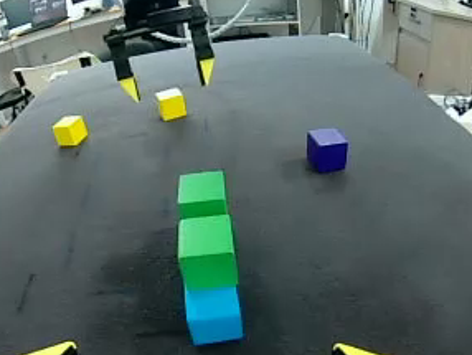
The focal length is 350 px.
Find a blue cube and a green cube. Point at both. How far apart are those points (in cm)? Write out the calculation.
Blue cube: at (213, 312), depth ≈ 19.0 cm
Green cube: at (207, 263), depth ≈ 18.6 cm
Difference in the image plane ≈ 2.9 cm
Depth difference = 19.0 - 18.6 = 0.4 cm
Straight-line distance = √(difference in the image plane² + depth difference²) = √(2.9² + 0.4²) = 2.9 cm
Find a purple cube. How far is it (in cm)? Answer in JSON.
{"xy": [327, 147], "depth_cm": 29.7}
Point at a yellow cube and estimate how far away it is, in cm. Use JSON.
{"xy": [71, 131], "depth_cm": 41.6}
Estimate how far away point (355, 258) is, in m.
0.237
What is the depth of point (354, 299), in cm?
21.3
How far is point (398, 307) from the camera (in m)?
0.201
